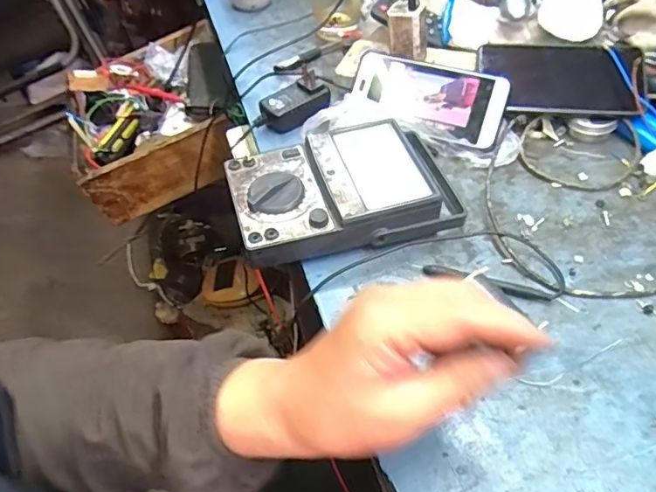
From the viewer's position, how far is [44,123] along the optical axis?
193.2 centimetres

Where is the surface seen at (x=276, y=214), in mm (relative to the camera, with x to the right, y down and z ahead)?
(-43, -26, 440)

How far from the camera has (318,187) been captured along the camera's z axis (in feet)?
1.496

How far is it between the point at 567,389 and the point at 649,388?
5.7cm

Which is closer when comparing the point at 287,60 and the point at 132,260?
the point at 287,60

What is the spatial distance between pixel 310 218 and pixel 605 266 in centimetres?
24.7

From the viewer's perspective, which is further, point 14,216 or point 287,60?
point 14,216

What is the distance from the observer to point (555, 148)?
532 millimetres

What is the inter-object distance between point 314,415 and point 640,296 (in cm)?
28.9

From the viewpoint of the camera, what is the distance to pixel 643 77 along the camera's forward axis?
0.527 m

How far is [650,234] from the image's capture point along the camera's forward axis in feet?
1.486

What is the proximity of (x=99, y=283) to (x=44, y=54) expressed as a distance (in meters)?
1.062

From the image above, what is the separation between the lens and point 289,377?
0.960 feet

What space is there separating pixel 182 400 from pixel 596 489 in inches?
10.04

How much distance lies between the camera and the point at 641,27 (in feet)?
2.040

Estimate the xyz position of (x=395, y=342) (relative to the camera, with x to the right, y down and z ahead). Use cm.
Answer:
(3.3, 4.7, 25.6)

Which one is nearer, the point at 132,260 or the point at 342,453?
the point at 342,453

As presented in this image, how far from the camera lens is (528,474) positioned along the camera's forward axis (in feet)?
1.082

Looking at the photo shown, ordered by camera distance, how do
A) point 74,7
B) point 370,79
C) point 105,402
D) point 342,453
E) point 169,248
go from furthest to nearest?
point 74,7
point 169,248
point 370,79
point 105,402
point 342,453

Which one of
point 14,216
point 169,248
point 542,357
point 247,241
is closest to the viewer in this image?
point 542,357

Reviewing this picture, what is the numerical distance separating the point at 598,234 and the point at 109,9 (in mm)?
1980

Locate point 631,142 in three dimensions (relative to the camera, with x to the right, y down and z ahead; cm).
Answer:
(30.0, -10.3, 51.8)

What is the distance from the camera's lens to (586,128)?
533 mm
